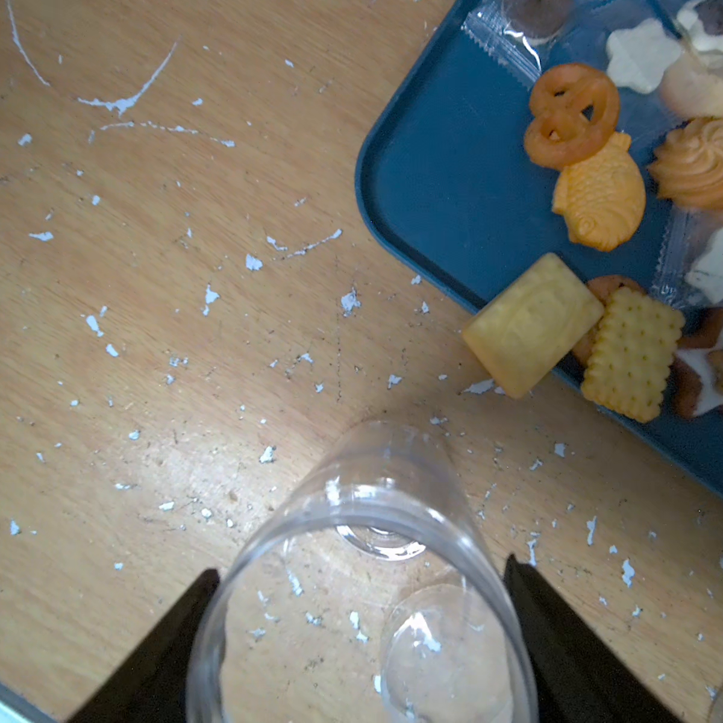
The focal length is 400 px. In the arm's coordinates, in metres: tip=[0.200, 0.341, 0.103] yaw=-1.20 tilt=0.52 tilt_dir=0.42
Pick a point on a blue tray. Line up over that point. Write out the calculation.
Blue tray: at (454, 194)
Going straight down, the gripper lands at: (367, 485)
Gap right in the picture ≈ 0.040 m
Gap up in the picture ≈ 0.128 m
Picture right, in the arm's axes = (cos(yaw), sin(yaw)) = (cos(-1.20), sin(-1.20)) = (0.362, -0.932)
Picture up, in the arm's axes = (-sin(yaw), cos(yaw)) = (0.932, 0.362)
Move = gap right × picture right + gap up × picture up = 0.040 × (0.362, -0.932) + 0.128 × (0.932, 0.362) = (0.134, 0.009) m
New position = tip + move = (0.200, 0.341) + (0.134, 0.009) = (0.334, 0.350) m
Length of the move = √(0.134² + 0.009²) = 0.134 m
Lined up to begin with (within 0.02 m)? 0.134 ≥ 0.02, so no
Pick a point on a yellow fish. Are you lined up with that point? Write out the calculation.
Yellow fish: at (599, 197)
Going straight down, the gripper lands at: (367, 485)
Gap right in the picture ≈ 0.099 m
Gap up in the picture ≈ 0.120 m
Picture right, in the arm's axes = (cos(yaw), sin(yaw)) = (cos(-1.20), sin(-1.20)) = (0.362, -0.932)
Picture up, in the arm's axes = (-sin(yaw), cos(yaw)) = (0.932, 0.362)
Move = gap right × picture right + gap up × picture up = 0.099 × (0.362, -0.932) + 0.120 × (0.932, 0.362) = (0.148, -0.049) m
New position = tip + move = (0.200, 0.341) + (0.148, -0.049) = (0.348, 0.292) m
Length of the move = √(0.148² + (-0.049)²) = 0.156 m
Lined up (within 0.02 m)? 0.156 ≥ 0.02, so no
